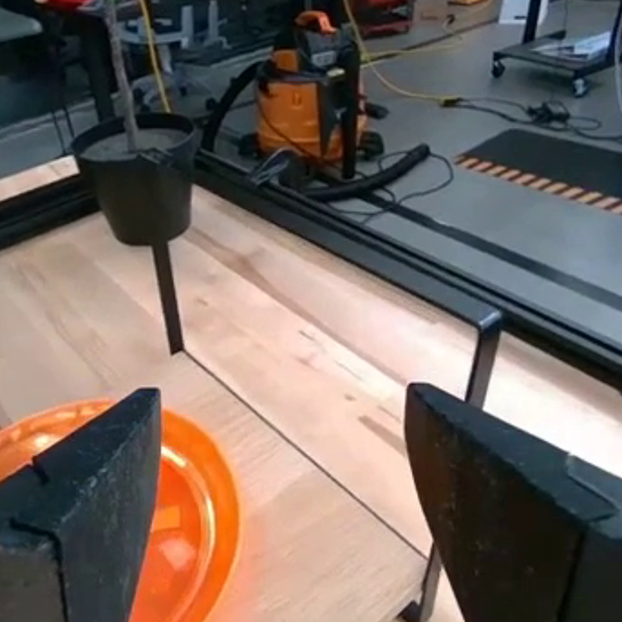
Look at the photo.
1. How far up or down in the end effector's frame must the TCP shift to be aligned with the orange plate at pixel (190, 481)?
down by 4.8 inches
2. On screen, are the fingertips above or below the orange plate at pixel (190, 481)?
above
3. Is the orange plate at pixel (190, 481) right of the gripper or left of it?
left
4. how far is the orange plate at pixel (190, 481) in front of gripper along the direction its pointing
5.7 inches
